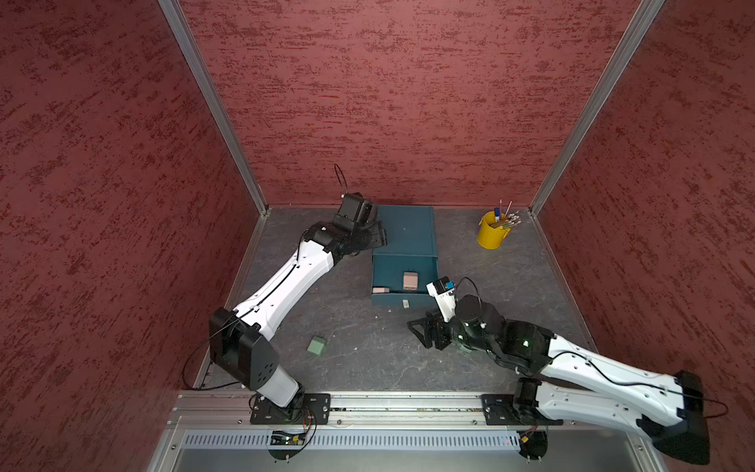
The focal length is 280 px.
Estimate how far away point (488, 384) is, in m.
0.801
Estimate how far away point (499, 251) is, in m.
1.092
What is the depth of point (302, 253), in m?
0.520
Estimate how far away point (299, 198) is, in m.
1.240
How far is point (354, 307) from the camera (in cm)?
94.4
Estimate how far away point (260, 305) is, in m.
0.450
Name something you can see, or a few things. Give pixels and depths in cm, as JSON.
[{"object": "pens in cup", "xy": [508, 219], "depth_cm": 96.8}, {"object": "yellow pen cup", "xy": [490, 237], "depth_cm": 105.9}, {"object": "green plug", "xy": [317, 345], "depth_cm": 84.2}]
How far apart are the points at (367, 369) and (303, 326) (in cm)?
24.4
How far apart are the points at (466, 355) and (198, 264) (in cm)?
84.1
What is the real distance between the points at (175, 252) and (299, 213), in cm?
51.5
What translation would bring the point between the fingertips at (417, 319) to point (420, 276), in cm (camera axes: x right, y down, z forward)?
2.1, -8.9, 12.3
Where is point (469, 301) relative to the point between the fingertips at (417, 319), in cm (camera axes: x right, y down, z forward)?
8.1, -8.3, -16.4
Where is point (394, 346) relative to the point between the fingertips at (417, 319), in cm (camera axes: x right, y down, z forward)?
-5.5, 12.9, 15.2
